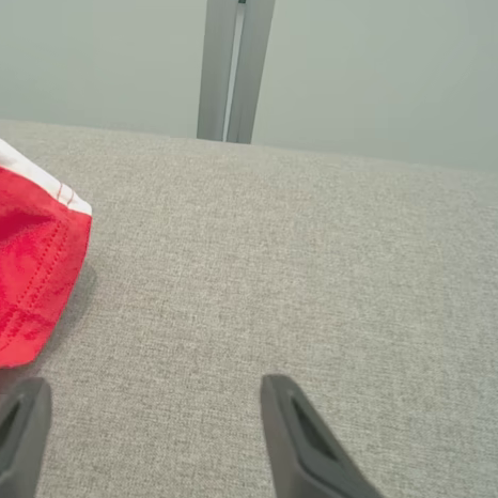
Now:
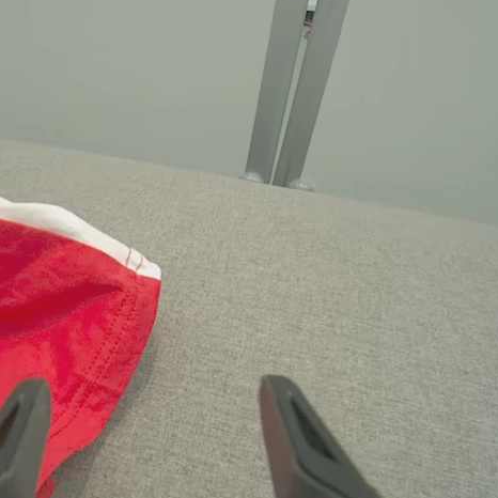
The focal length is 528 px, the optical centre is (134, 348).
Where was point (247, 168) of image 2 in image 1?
[198, 138]
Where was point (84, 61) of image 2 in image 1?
[27, 40]
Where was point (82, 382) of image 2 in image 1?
[15, 311]
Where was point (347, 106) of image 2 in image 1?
[290, 68]
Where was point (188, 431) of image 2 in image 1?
[125, 353]
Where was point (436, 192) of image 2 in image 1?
[383, 149]
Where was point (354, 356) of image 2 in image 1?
[289, 278]
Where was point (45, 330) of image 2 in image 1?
out of view
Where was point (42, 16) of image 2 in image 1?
out of view
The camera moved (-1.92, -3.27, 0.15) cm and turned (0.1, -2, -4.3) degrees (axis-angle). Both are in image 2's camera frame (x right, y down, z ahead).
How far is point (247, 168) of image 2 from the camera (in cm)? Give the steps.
Match in image 1: (198, 138)
Lens distortion: small
With the camera's turn undone = (198, 138) rotated by (-0.1, 2, 4.3) degrees = (232, 144)
Disparity in y = 144 − 168 = -24 px
Pixels from centre = 144 − 348 = -204 px
Depth = (focal length × move down − pixels from centre × move ahead) / disparity = (528 × (-3.27) − (-204) × 0.15) / (-24) = (-1726.56 − (-30.6)) / (-24) = -1695.96 / (-24) = 70.7 cm
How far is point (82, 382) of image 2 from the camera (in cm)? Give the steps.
Match in image 1: (15, 311)
Lens distortion: small
With the camera's turn undone = (15, 311) rotated by (-0.1, 2, 4.3) degrees = (37, 304)
Disparity in y = 304 − 382 = -78 px
Pixels from centre = 304 − 348 = -44 px
Depth = (focal length × move down − pixels from centre × move ahead) / disparity = (528 × (-3.27) − (-44) × 0.15) / (-78) = (-1726.56 − (-6.6)) / (-78) = -1719.96 / (-78) = 22.1 cm
